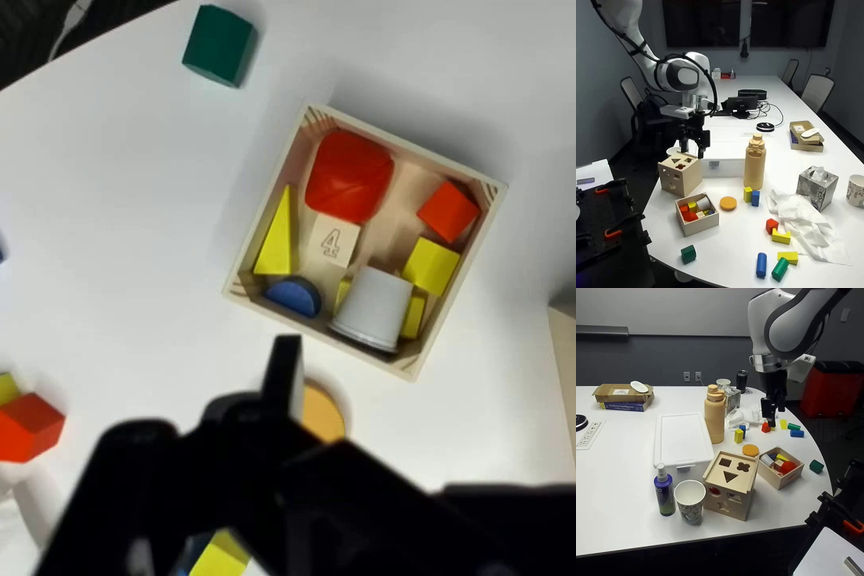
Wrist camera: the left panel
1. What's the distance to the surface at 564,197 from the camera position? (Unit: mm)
The depth is 379 mm.
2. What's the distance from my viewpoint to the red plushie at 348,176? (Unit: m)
Looks like 0.364 m.
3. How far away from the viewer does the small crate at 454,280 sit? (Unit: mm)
Estimated at 350 mm.
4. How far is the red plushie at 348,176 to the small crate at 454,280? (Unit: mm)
About 91 mm.
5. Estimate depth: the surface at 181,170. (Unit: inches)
The camera is 16.9 in from the surface at 181,170.
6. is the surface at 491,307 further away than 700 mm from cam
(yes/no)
no
